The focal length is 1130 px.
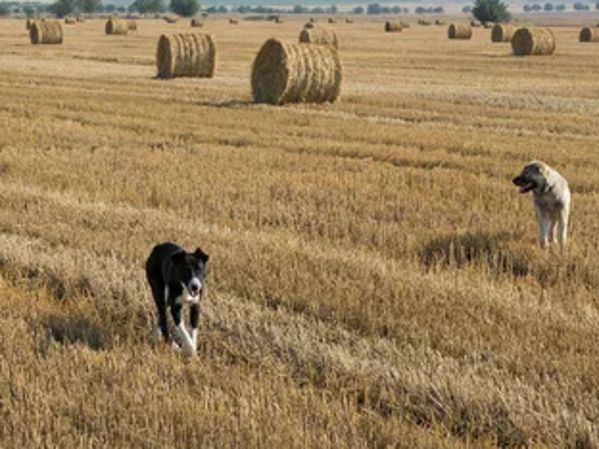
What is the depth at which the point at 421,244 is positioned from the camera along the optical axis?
10.3 meters

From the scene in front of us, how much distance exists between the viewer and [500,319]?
25.7 feet

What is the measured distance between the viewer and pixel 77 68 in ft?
121

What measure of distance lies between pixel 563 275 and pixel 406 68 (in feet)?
100

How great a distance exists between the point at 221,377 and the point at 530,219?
5.85m

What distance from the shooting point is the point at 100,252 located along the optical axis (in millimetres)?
9832

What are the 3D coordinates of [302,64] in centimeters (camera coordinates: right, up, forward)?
(6, 358, 2502)

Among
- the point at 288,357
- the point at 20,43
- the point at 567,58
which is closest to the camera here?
the point at 288,357

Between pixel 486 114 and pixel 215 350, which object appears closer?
pixel 215 350

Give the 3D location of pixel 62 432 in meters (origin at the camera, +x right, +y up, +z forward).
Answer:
(-1.19, -1.05, 5.72)

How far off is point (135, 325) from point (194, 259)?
3.43 ft

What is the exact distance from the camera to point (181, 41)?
33.1 meters

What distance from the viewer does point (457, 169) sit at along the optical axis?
15.1 metres

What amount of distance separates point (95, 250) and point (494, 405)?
4758 mm

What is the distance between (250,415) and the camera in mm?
5916

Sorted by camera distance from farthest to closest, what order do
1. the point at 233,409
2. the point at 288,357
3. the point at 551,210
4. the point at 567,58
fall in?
the point at 567,58 > the point at 551,210 > the point at 288,357 > the point at 233,409

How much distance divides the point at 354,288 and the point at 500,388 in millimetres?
2273

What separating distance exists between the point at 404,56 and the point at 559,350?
39.8 metres

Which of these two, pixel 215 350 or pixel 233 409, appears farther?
pixel 215 350

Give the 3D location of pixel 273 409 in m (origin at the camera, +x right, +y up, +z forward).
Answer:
(-0.14, -0.98, 6.02)

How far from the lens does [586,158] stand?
16.3 meters

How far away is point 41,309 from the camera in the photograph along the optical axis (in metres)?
7.95
